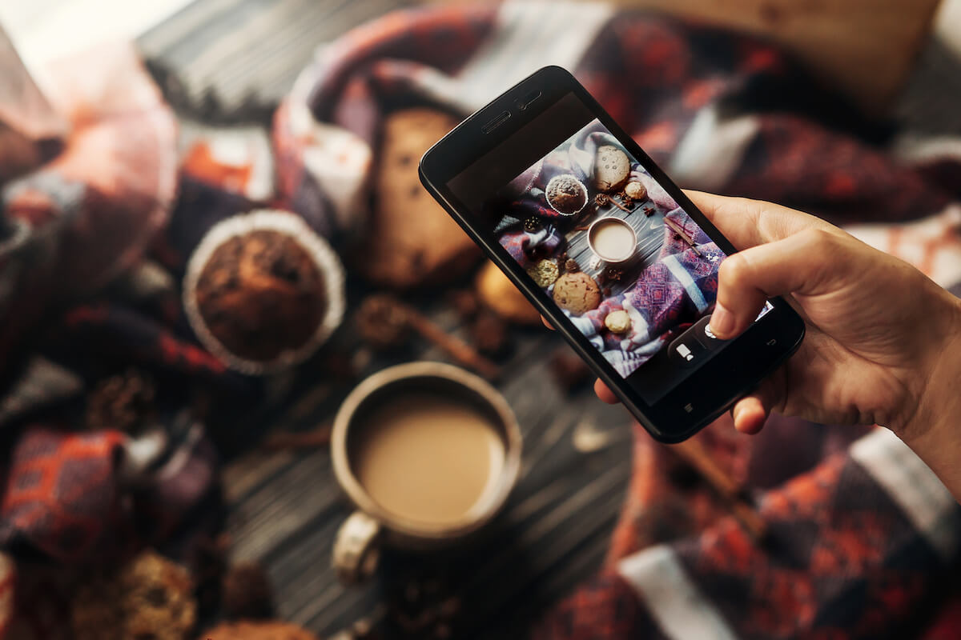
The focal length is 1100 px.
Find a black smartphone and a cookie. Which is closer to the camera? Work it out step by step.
Black smartphone: pixel (605, 250), depth ≈ 39.0 cm
Cookie: pixel (412, 212), depth ≈ 52.9 cm
Comparison: 39.0 < 52.9
Closer to the camera: black smartphone
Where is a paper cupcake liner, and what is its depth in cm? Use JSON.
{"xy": [308, 246], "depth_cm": 50.4}
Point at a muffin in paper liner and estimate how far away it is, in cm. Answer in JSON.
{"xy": [264, 290], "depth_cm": 48.3}
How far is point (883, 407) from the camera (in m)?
0.402
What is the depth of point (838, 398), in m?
0.410
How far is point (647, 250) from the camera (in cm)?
39.1
